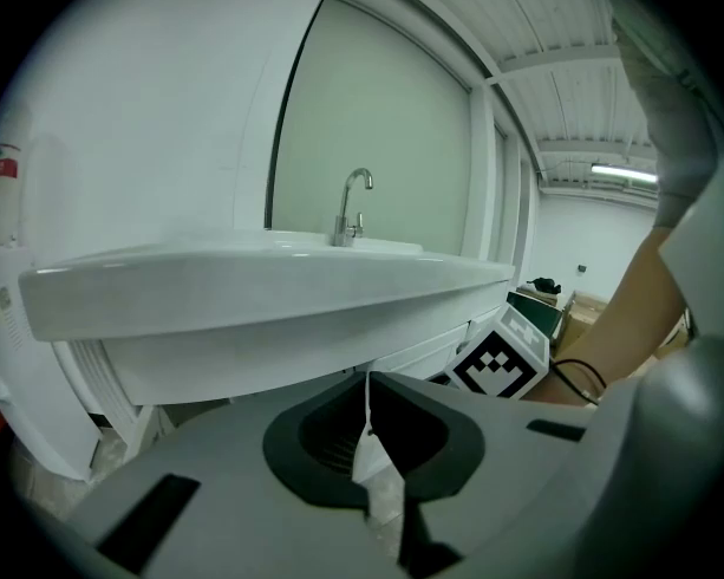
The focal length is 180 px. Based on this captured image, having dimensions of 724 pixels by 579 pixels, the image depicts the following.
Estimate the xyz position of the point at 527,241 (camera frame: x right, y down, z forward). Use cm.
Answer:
(258.3, -75.3, 212.8)

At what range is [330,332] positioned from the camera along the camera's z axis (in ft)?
0.596

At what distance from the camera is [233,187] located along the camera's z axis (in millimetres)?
430

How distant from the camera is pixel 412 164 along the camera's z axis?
915 mm

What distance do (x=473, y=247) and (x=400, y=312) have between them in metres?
1.489

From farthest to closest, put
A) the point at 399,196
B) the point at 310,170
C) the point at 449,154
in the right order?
the point at 449,154
the point at 399,196
the point at 310,170

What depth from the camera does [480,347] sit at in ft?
0.481

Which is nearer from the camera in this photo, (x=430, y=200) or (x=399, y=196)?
(x=399, y=196)

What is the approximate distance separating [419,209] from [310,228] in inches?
27.77

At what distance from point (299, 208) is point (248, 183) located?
0.809 ft

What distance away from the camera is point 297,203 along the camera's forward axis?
0.669m

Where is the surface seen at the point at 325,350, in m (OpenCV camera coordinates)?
(-0.040, 0.066, 0.185)

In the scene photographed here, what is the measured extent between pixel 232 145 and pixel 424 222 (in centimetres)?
107.0

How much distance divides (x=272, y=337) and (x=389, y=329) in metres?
0.143

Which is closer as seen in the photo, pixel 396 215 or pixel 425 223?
pixel 396 215

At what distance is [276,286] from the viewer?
0.117m

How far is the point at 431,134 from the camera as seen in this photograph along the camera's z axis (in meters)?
0.926

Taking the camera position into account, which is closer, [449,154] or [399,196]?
[399,196]

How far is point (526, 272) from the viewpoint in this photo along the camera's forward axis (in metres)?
2.429

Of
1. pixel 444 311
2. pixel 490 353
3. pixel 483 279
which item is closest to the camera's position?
pixel 490 353

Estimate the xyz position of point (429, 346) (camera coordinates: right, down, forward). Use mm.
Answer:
(124, 107, 310)

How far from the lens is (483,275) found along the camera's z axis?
0.336 m

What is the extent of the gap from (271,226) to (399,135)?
0.867 meters
